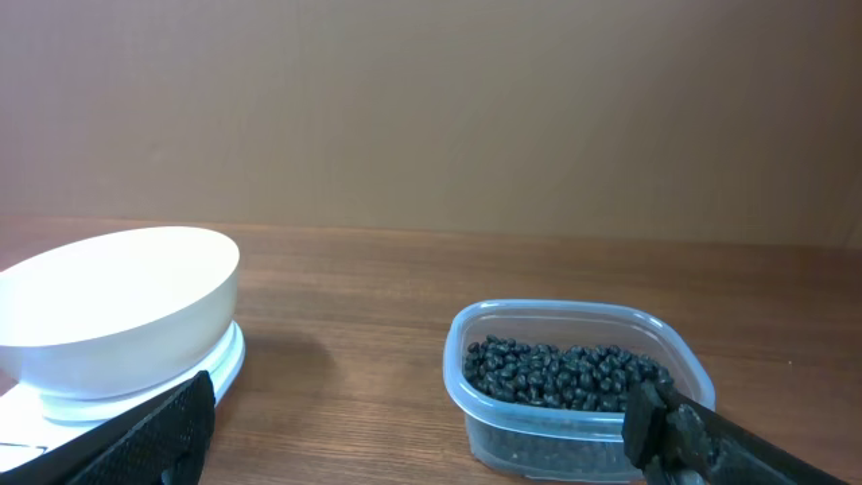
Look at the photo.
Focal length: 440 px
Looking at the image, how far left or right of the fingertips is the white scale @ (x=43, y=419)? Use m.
0.263 meters to the left
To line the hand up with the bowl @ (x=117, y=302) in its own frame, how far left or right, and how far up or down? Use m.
0.269 meters to the left, 0.132 meters down
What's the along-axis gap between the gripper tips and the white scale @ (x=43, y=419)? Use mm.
145 millimeters
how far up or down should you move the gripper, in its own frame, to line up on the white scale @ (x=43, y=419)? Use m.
0.163 meters down
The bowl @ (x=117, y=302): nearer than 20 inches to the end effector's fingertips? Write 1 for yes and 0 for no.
1
